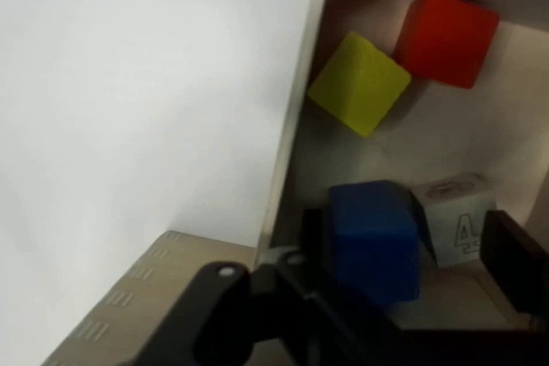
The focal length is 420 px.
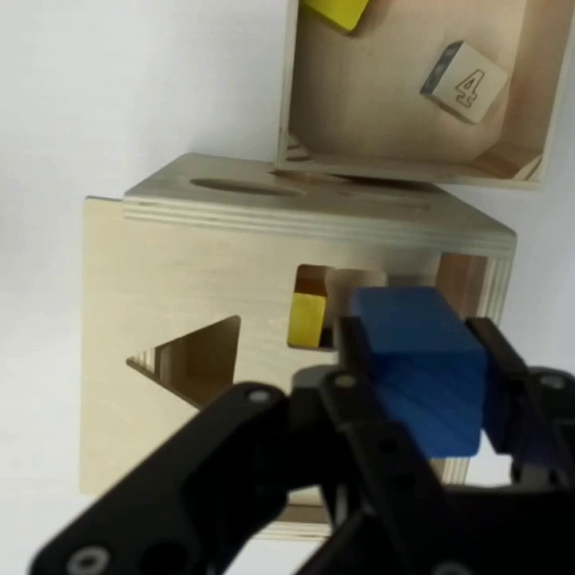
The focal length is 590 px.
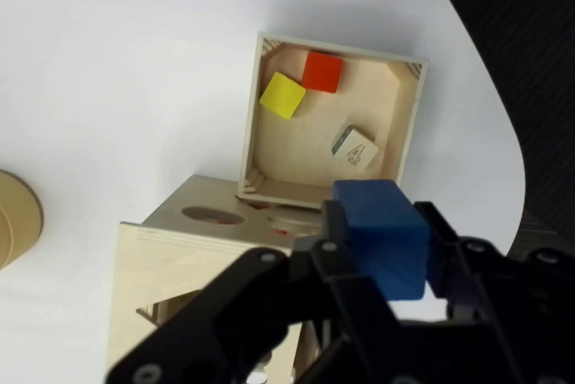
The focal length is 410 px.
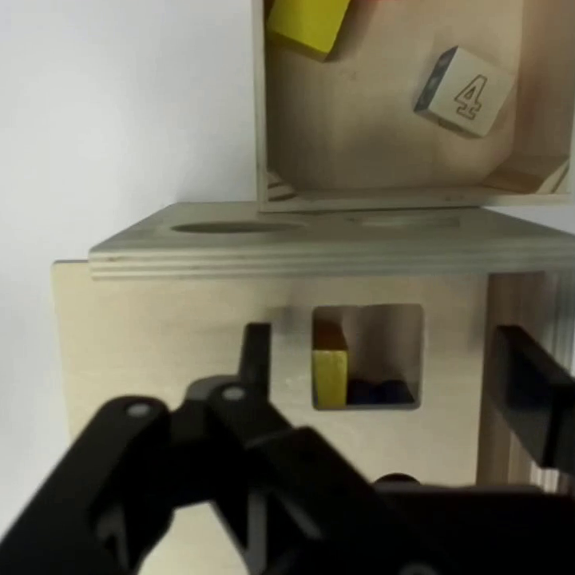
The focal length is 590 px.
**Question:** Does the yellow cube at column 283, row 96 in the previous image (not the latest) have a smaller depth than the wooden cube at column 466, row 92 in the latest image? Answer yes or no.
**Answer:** No.

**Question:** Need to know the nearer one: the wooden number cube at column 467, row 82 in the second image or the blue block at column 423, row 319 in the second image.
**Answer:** blue block

